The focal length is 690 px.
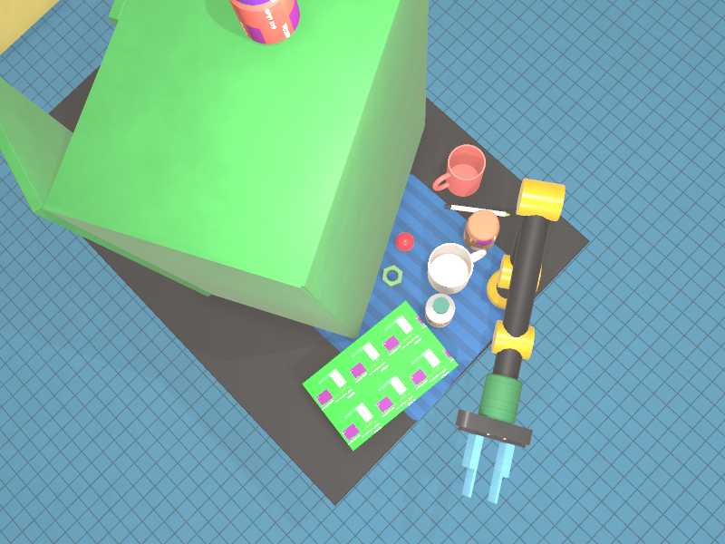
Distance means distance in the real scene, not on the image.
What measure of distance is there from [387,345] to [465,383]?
1.007 m

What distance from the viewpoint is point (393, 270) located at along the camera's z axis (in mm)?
1407

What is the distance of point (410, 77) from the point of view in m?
1.060

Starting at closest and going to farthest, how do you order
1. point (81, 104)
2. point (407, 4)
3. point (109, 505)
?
point (407, 4)
point (81, 104)
point (109, 505)

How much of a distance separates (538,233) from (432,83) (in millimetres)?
1473

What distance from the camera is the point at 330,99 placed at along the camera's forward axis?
0.777 m

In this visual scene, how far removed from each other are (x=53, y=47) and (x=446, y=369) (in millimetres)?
2126

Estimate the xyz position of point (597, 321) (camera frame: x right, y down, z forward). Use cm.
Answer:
(77.5, 16.3, 226.4)

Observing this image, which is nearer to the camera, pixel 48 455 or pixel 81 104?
pixel 81 104

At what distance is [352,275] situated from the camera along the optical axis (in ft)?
3.494

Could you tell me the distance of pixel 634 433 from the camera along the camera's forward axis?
2.192 meters

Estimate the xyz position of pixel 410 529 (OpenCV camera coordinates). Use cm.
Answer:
(15.5, 82.0, 219.3)

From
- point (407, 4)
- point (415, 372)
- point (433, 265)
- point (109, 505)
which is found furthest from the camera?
point (109, 505)

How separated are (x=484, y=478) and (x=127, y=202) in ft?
5.702

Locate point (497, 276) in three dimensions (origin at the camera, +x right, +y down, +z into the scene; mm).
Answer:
(267, 10, 1365)

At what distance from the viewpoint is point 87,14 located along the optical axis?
261.6 cm

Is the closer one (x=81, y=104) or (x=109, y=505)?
(x=81, y=104)

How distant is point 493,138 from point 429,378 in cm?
132.8

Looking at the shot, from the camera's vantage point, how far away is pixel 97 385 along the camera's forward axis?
235.5cm

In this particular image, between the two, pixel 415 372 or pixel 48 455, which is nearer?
pixel 415 372

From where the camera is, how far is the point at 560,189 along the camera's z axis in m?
1.089

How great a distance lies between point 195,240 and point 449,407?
5.367 feet

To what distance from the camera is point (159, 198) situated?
772 mm
